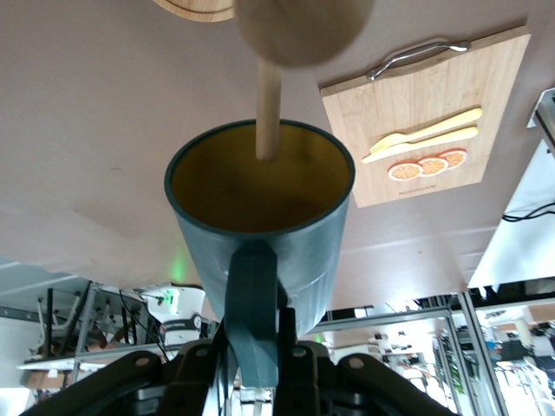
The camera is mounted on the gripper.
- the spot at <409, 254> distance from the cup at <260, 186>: 0.939 m
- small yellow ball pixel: Can't see any small yellow ball
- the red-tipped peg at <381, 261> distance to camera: Not visible
